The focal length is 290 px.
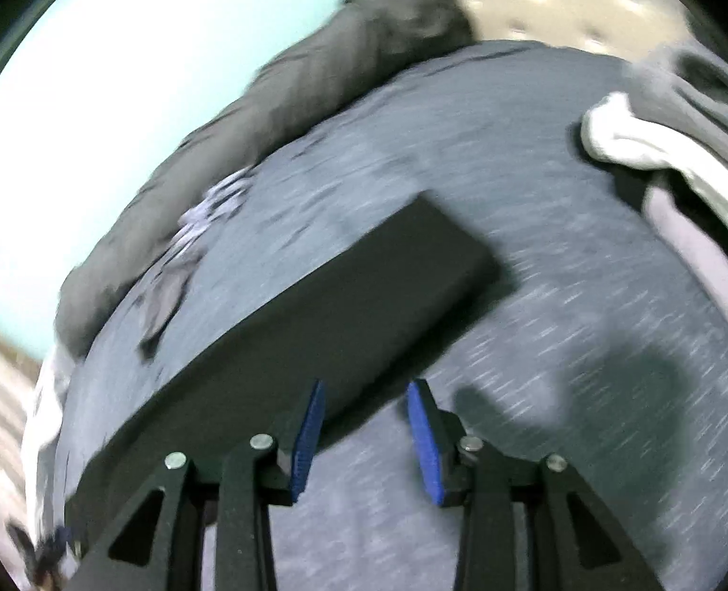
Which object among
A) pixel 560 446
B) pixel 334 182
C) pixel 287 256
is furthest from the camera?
pixel 334 182

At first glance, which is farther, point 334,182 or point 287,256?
point 334,182

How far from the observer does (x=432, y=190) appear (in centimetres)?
26.2

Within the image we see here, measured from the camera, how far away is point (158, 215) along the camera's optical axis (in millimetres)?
633

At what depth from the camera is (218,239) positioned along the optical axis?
1.653ft

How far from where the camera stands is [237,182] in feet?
1.905

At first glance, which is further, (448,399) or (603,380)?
(448,399)

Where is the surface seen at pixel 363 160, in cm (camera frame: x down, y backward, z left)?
(-18.7, -37.3, 0.1)

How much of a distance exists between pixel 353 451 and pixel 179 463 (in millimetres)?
119

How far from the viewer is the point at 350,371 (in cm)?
17.3

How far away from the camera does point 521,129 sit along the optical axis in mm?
244

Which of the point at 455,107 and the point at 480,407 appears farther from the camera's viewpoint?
the point at 455,107

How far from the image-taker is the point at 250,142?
0.584 m

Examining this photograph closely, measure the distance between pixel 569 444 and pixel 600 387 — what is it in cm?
3.3

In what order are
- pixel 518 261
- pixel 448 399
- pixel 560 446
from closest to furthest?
pixel 560 446 < pixel 448 399 < pixel 518 261

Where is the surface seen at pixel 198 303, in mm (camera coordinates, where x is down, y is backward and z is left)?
(9, -394, 252)

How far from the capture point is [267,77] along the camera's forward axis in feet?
1.916

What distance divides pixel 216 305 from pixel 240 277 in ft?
0.169

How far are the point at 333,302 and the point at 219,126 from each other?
703mm

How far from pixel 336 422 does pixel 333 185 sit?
0.303 metres

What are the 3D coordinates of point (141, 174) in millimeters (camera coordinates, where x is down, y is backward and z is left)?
(-452, -753, 797)

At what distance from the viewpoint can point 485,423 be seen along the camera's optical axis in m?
0.131

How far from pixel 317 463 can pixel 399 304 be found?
11.7 centimetres
